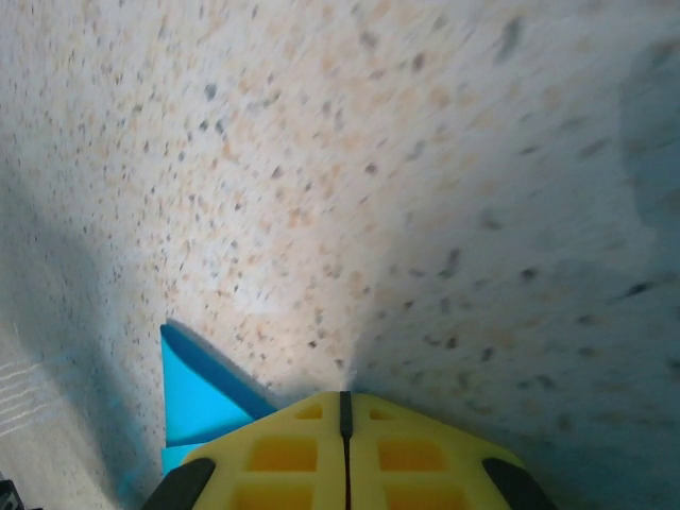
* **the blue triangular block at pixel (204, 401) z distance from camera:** 132 millimeters
